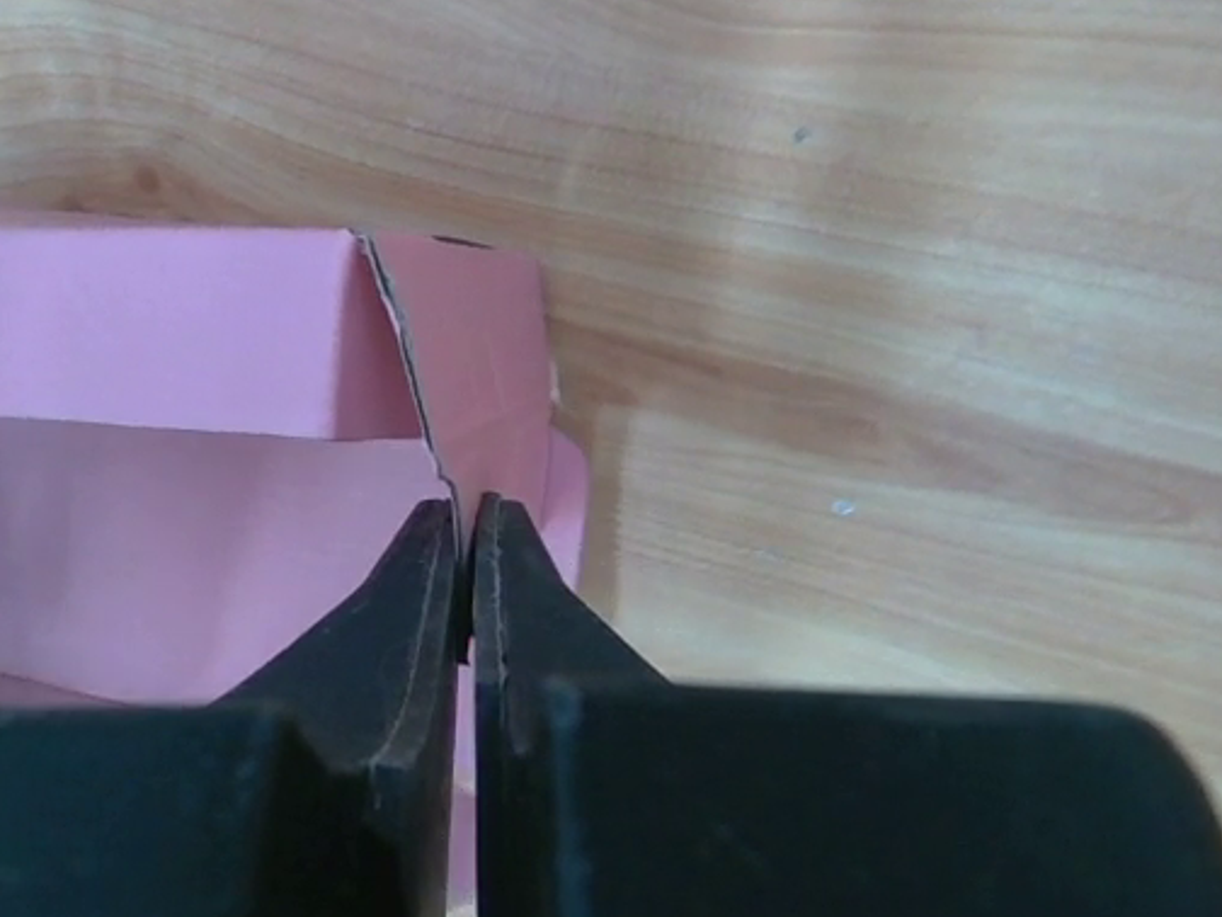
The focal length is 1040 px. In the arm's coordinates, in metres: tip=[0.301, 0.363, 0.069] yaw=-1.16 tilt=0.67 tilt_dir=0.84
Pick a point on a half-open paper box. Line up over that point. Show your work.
Half-open paper box: at (183, 403)
Spot straight below the gripper: (522, 427)
Offset right in the picture ~ -0.017 m
Offset up in the picture ~ 0.025 m
Picture right, in the arm's axes = (cos(yaw), sin(yaw)) = (cos(-1.16), sin(-1.16)) = (0.399, -0.917)
Picture up, in the arm's axes = (-sin(yaw), cos(yaw)) = (0.917, 0.399)
Move = offset right * picture right + offset up * picture up = -0.017 * (0.399, -0.917) + 0.025 * (0.917, 0.399) = (0.016, 0.026) m
Target = tip + move = (0.301, 0.363) + (0.016, 0.026) = (0.317, 0.389) m
Length of the move = sqrt(0.016**2 + 0.026**2) = 0.031 m
Already lined up (within 0.02 m)? 0.031 >= 0.02, so no
